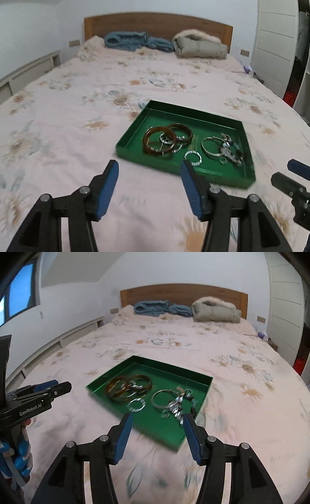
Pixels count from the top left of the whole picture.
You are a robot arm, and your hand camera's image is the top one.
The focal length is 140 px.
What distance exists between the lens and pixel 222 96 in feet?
1.925

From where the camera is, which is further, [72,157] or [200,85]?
[200,85]

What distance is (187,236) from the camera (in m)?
0.170

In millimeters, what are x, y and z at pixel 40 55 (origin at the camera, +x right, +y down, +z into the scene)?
(-1343, -831, 1106)

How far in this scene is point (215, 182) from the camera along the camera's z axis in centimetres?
24.7

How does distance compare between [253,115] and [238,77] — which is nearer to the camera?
[253,115]

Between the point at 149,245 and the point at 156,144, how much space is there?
22.5 cm

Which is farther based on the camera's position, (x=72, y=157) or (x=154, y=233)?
(x=72, y=157)

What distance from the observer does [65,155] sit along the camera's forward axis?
28.2cm

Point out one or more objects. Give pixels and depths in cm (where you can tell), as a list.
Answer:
- large silver hoop (212, 152)
- green tray (133, 131): 35.1 cm
- blue garment (133, 41): 117.7 cm
- wooden headboard (158, 22): 132.7 cm
- white wardrobe (276, 38)
- bed (59, 131): 34.4 cm

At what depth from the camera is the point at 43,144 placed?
29.7 cm

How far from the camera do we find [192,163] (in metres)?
0.292

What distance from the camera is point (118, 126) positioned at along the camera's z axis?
37.5 cm

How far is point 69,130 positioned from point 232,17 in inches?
83.91

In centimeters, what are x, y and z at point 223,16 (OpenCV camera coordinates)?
(90.1, -139.9, 125.0)

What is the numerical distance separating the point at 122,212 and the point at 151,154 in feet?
0.458

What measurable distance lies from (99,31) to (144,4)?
63.9cm

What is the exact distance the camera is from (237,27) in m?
1.328
